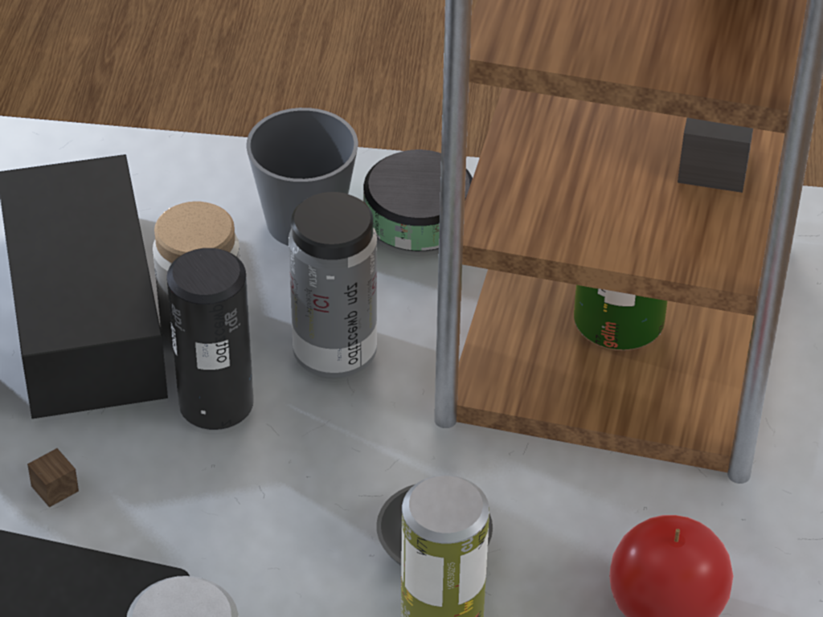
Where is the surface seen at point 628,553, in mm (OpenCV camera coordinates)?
(138, 156, 1446)

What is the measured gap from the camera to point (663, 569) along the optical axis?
1.429 metres

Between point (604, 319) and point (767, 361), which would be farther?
point (604, 319)

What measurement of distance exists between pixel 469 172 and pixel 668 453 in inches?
12.85

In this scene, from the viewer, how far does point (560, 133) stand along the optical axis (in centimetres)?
156.0

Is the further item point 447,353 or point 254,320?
point 254,320

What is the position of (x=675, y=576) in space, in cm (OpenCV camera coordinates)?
(16.6, 16.8, 142.7)

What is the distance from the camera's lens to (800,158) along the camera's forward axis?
1.354m

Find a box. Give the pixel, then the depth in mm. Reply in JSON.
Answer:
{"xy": [81, 287], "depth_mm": 1603}

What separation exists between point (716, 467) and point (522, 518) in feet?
0.467

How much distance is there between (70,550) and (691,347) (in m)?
0.465

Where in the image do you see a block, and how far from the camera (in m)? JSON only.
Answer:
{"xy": [714, 155], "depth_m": 1.502}

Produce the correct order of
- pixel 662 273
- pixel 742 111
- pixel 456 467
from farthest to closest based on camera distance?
pixel 456 467
pixel 662 273
pixel 742 111

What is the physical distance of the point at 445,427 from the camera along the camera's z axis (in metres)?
1.600

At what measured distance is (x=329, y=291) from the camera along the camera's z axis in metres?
1.563

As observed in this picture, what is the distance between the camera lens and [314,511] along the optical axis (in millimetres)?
1547

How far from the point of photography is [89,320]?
1.580m

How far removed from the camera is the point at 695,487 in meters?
1.565

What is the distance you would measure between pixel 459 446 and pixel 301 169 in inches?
11.19
